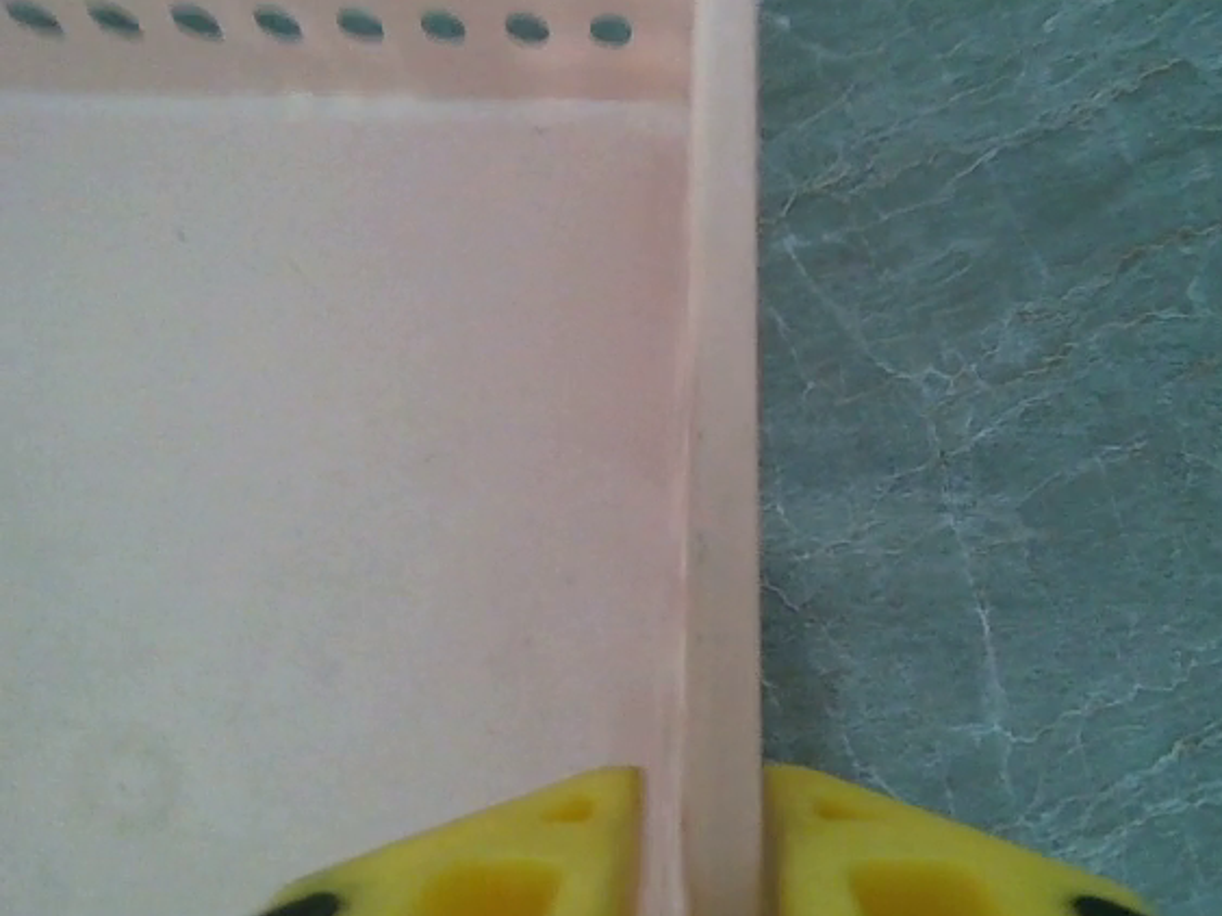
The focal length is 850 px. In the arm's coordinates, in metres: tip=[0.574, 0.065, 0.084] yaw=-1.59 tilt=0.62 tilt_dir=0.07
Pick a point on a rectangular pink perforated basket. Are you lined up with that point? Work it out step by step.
Rectangular pink perforated basket: pixel (378, 255)
Spot straight below the gripper: (706, 804)
Gap right in the picture ≈ -0.065 m
Gap up in the picture ≈ 0.089 m
Picture right, in the arm's axes = (cos(yaw), sin(yaw)) = (cos(-1.59), sin(-1.59)) = (-0.019, -1.000)
Picture up, in the arm's axes = (-sin(yaw), cos(yaw)) = (1.000, -0.019)
Move = gap right * picture right + gap up * picture up = -0.065 * (-0.019, -1.000) + 0.089 * (1.000, -0.019) = (0.090, 0.063) m
Goal = tip + move = (0.574, 0.065) + (0.090, 0.063) = (0.664, 0.128) m
Length of the move = sqrt(0.090^2 + 0.063^2) = 0.110 m
Lined up (within 0.02 m)? 0.110 >= 0.02, so no
